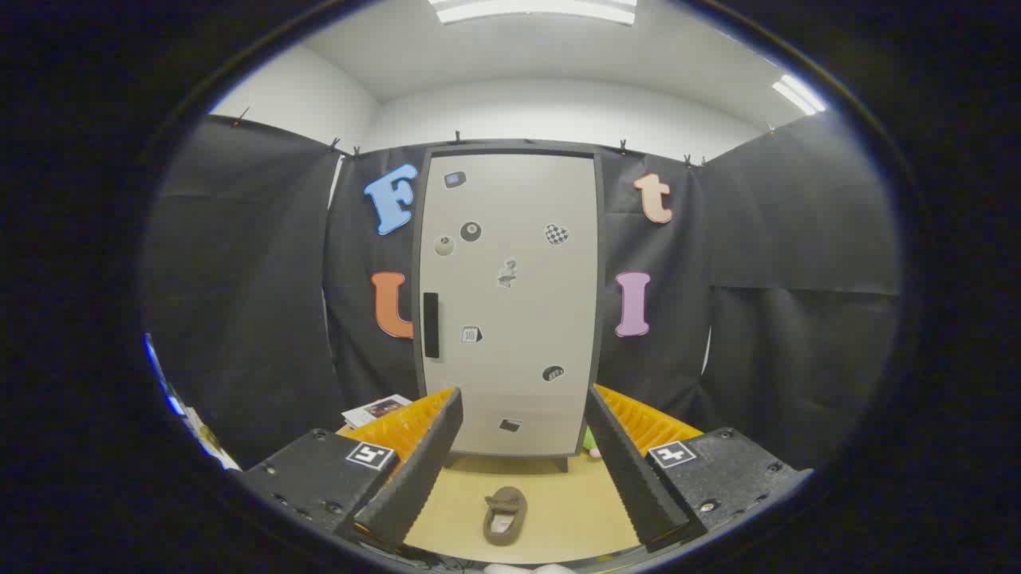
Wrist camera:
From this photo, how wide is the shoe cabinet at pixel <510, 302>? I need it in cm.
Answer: 38.1 cm
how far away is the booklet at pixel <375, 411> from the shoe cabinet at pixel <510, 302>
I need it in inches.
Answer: 25.9 in
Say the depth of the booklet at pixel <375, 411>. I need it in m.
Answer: 0.697 m
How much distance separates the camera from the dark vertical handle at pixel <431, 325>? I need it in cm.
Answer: 50.9 cm
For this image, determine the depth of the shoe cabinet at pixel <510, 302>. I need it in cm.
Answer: 50.4 cm
